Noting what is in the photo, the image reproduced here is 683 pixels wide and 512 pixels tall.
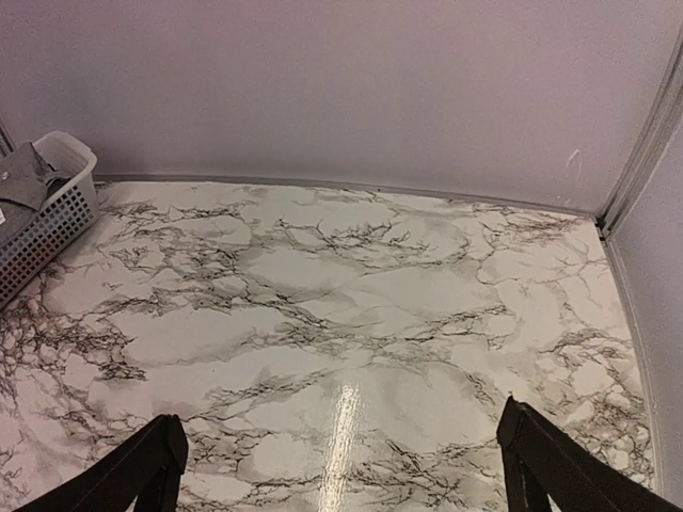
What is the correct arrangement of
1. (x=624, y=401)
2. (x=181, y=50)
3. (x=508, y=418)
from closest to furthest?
(x=508, y=418), (x=624, y=401), (x=181, y=50)

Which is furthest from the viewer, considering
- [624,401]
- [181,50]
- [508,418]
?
[181,50]

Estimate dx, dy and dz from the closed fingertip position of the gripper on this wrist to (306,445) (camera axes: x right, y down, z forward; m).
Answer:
(-0.024, 0.121, 0.207)

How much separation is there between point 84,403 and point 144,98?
17.04 inches

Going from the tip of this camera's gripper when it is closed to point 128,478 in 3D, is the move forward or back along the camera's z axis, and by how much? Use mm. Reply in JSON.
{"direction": "back", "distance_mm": 30}

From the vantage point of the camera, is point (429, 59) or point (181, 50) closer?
point (429, 59)

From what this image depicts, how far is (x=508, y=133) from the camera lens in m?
0.43

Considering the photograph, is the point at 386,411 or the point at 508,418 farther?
the point at 386,411

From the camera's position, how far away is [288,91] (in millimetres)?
446

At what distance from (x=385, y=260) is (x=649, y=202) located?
0.41 metres

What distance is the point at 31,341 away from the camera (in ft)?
1.21

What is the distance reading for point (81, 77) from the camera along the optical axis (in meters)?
0.45

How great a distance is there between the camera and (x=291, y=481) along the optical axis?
0.914 feet

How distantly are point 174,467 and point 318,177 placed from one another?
0.50m

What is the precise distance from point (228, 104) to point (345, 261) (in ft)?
0.90

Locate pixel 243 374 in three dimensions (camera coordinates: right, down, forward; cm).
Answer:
(-8.9, 12.2, 34.8)

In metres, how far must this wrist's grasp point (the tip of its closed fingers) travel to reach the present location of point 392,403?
0.25

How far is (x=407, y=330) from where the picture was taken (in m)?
0.37

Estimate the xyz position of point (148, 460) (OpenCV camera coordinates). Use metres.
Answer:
(-0.045, 0.051, 0.072)

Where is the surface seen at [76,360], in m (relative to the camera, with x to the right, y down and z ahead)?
(-0.309, 0.129, 0.356)

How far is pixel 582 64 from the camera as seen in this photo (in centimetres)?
33.4

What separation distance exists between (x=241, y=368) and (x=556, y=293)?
14.68 inches

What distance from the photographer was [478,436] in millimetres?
294

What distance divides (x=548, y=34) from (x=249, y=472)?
55.3cm

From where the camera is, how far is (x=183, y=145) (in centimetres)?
54.1

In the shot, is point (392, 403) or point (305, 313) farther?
point (305, 313)

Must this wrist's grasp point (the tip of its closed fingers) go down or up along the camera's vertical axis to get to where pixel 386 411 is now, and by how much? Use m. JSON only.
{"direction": "down", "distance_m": 0.095}
